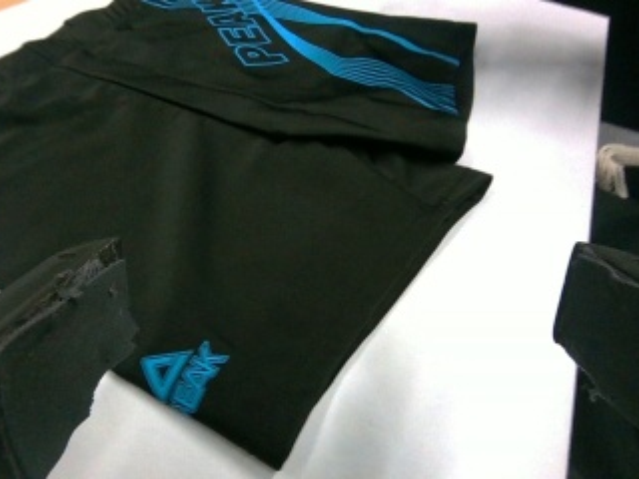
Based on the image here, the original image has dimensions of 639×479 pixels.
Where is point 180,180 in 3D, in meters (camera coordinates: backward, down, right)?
(-0.239, -0.033, -0.078)

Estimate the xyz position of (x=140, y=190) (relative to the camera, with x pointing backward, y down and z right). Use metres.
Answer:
(-0.231, -0.027, -0.098)

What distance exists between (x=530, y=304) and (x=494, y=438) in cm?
7.3

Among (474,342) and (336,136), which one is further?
(336,136)

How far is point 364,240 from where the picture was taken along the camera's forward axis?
225 mm

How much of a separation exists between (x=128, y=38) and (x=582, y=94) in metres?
0.371

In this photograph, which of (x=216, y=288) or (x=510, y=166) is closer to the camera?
(x=216, y=288)

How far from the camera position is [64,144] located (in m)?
0.251

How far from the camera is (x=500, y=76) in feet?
1.213

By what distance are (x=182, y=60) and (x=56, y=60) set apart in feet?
0.293

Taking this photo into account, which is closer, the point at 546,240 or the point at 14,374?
the point at 14,374

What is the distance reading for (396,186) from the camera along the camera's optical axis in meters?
0.255

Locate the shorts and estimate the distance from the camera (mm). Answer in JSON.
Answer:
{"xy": [228, 200], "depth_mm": 233}

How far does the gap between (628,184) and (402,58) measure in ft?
0.698

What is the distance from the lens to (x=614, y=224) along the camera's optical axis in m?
0.281

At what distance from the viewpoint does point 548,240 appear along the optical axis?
24.7cm

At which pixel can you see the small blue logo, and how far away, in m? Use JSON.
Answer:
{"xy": [182, 376], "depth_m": 0.164}

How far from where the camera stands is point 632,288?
2.86 inches

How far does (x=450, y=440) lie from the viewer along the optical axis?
6.64 inches
